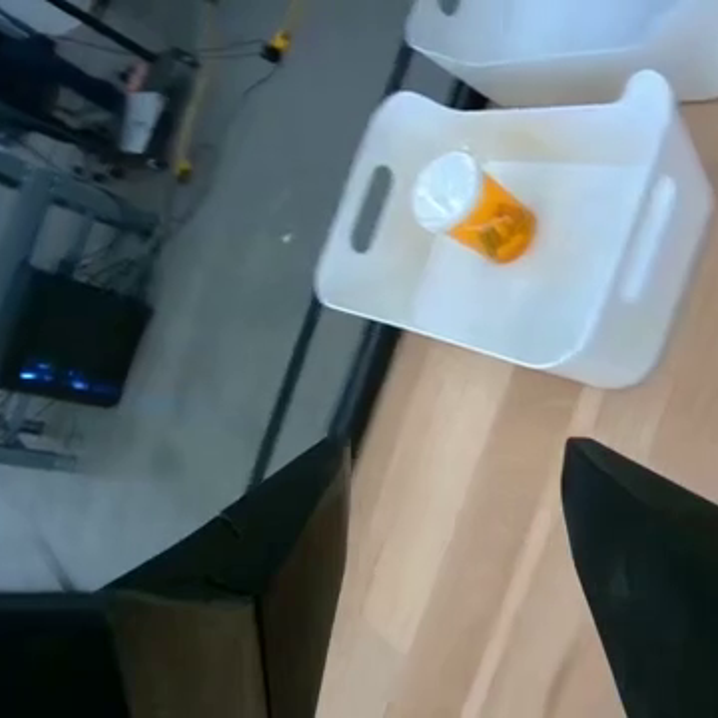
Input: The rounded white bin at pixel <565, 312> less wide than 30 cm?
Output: yes
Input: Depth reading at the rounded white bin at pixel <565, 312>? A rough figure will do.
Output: 37 cm
